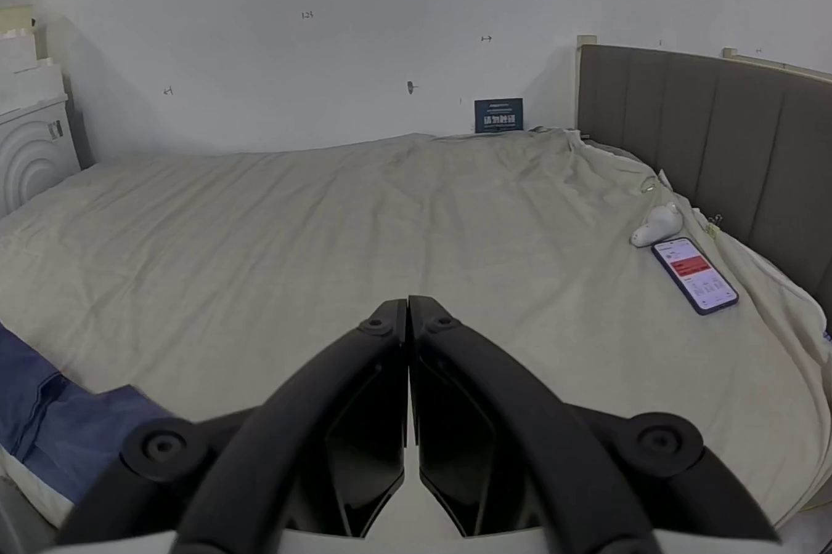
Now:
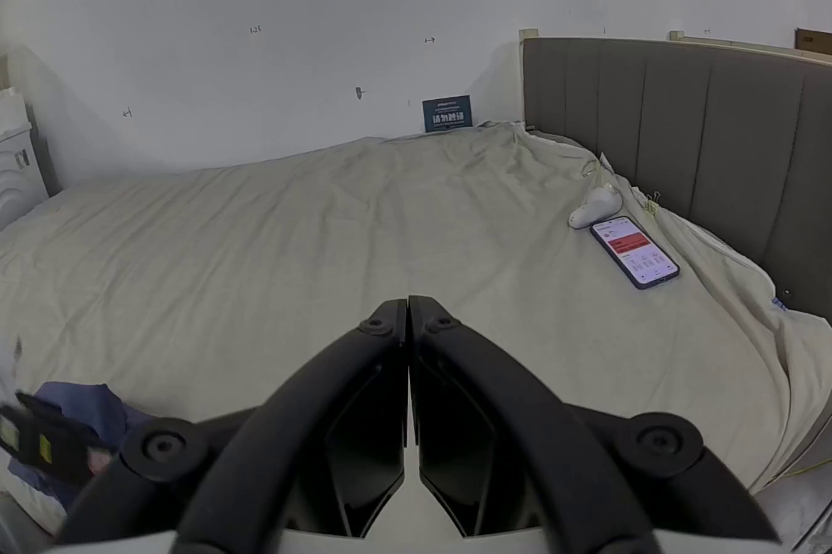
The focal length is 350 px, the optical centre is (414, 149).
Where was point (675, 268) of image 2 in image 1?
[734, 295]
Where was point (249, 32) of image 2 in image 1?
[301, 17]
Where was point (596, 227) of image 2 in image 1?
[658, 247]
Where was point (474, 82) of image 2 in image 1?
[528, 85]
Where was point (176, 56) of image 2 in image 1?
[223, 37]
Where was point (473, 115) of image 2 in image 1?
[525, 119]
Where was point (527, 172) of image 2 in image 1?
[585, 184]
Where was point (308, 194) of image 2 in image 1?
[357, 189]
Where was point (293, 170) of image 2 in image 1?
[339, 162]
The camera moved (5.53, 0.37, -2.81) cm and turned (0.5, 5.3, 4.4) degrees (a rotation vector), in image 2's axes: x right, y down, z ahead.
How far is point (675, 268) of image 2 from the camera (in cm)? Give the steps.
Match in image 1: (734, 295)
Lens distortion: too large to triangulate
Estimated depth ≈ 38.9 cm
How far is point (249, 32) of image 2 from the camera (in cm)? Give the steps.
Match in image 1: (301, 17)
Lens distortion: too large to triangulate
Estimated depth ≈ 110.3 cm
